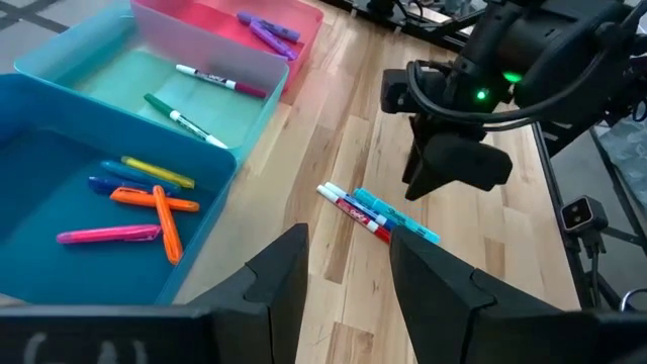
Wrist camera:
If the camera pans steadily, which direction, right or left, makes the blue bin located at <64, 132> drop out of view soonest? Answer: Right.
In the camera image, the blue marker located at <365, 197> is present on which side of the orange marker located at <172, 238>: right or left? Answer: Right.
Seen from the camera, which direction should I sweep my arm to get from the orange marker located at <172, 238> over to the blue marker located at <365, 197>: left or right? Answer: Right.
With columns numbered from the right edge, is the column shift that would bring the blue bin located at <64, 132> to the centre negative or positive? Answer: Negative.
